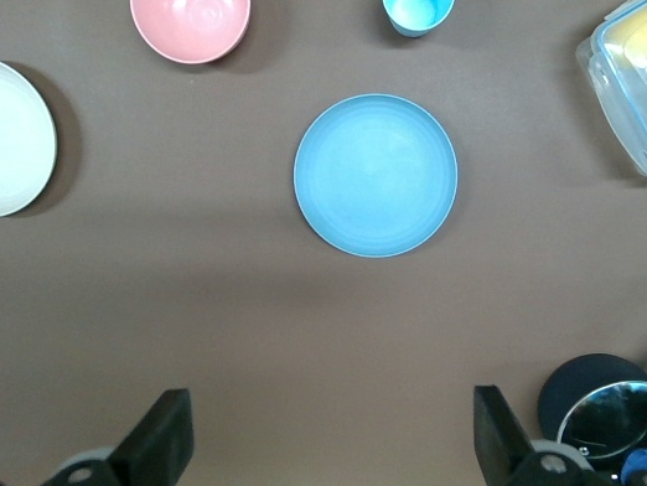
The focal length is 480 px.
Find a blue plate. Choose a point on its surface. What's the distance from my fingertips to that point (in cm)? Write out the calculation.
Where the fingertips would meet: at (334, 393), depth ~ 16.4 cm
Blue plate: at (376, 164), depth ~ 59.6 cm
Forward = object depth - fingertip depth = 59.6 - 16.4 = 43.2 cm
Right of the fingertips ~ 2.3 cm
Down from the fingertips ~ -12.7 cm
Distance = sqrt(forward**2 + right**2 + down**2) = sqrt(43.2**2 + 2.3**2 + (-12.7)**2) = 45.1 cm
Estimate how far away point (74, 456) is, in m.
0.670
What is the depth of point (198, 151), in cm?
60.4
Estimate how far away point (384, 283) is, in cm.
62.2
